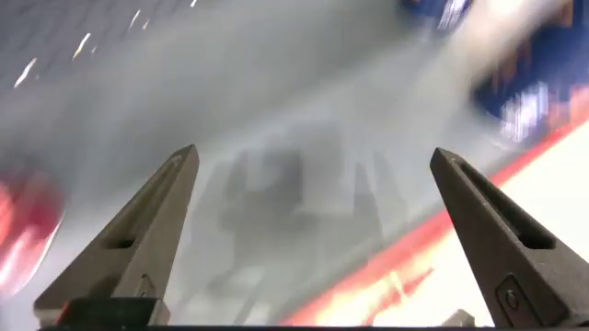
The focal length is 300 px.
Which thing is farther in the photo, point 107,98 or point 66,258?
point 107,98

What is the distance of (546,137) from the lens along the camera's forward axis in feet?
0.752

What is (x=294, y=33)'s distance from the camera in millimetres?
276

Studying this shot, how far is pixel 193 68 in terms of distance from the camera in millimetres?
266

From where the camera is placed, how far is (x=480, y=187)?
102 mm

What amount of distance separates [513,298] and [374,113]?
0.181 meters

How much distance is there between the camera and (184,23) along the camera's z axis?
0.940ft

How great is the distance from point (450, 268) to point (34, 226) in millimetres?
277

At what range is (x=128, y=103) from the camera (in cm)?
25.5

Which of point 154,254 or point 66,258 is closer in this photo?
point 154,254

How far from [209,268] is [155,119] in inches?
5.14

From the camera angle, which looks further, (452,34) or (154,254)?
(452,34)

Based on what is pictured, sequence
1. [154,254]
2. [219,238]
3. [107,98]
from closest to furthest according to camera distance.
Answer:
[154,254] → [219,238] → [107,98]

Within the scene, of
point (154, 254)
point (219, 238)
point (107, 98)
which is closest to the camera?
point (154, 254)

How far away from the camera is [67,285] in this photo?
6.6cm

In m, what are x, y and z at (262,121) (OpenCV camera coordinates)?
(-0.025, -0.041, 0.243)

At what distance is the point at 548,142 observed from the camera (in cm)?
22.8

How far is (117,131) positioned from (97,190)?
0.169 ft

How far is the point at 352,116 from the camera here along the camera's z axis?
0.241 metres

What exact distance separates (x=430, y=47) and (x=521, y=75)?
81mm

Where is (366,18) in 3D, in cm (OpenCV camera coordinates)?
(6.8, -14.3, 28.0)

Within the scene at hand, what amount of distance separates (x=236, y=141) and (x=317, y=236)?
0.319 ft

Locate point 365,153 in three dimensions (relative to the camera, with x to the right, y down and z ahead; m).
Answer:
(0.054, -0.015, 0.228)
